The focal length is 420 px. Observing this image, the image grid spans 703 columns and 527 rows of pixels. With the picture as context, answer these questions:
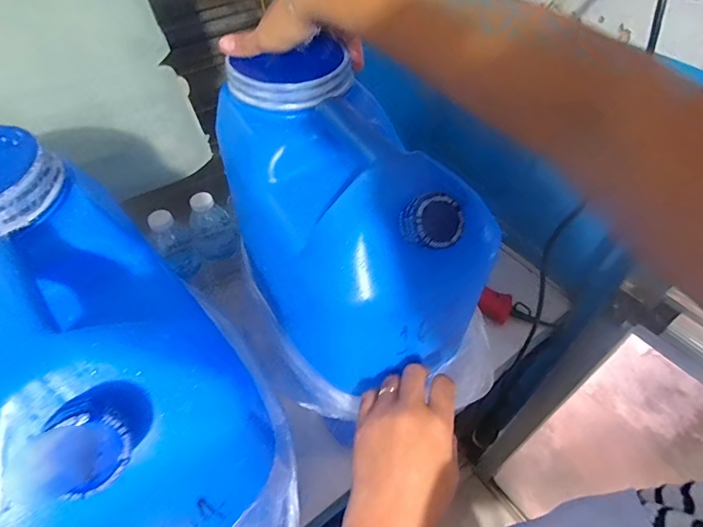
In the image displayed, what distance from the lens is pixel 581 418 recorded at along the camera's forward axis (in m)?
1.468

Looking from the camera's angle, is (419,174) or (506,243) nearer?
(419,174)

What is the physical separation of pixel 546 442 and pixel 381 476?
53.18 inches

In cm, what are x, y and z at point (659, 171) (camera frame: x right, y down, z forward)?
(16.5, -5.0, 22.4)

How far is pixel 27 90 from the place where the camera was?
43.8 centimetres

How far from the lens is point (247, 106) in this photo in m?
0.394

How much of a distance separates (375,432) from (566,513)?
0.449 feet

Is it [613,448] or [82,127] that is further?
[613,448]

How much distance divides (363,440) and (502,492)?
118.7 centimetres

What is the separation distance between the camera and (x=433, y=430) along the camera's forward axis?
30.2cm

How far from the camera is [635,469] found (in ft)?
4.520

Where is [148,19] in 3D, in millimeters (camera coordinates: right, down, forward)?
(-224, -269, 460)

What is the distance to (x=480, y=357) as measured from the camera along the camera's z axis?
1.549 feet

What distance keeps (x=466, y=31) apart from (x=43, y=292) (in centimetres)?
32.9

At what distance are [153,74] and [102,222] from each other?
0.265 metres

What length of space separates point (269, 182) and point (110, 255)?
5.79 inches

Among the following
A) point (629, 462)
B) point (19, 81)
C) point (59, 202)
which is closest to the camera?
point (59, 202)

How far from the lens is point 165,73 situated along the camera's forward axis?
50.5cm

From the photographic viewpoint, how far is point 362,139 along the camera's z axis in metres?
0.325

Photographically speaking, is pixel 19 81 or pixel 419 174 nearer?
pixel 419 174

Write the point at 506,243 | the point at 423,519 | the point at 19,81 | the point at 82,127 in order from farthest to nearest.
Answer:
the point at 506,243
the point at 82,127
the point at 19,81
the point at 423,519

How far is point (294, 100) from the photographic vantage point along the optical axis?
1.226 feet

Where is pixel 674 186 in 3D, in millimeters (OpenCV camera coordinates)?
(172, -41, 222)
